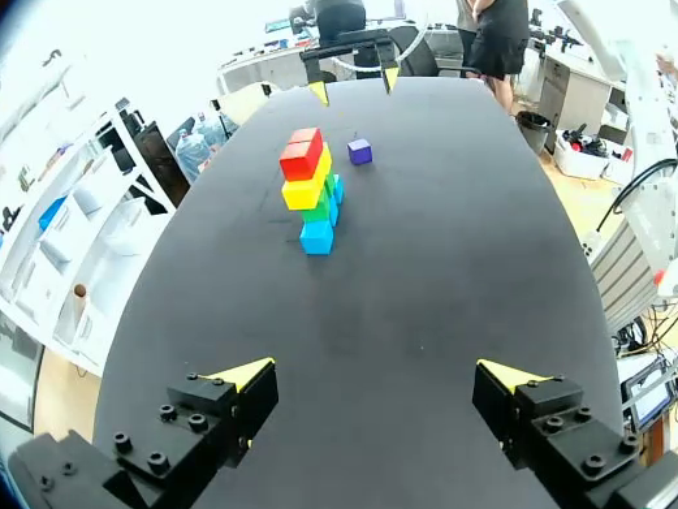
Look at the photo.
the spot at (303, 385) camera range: 24.1 centimeters
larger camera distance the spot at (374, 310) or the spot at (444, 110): the spot at (444, 110)
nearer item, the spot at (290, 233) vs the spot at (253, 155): the spot at (290, 233)
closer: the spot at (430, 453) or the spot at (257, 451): the spot at (430, 453)
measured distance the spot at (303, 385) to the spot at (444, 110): 60.2 centimeters
